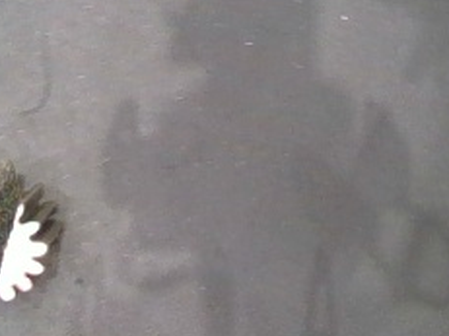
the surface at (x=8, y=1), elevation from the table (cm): 0.0
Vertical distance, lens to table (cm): 27.0
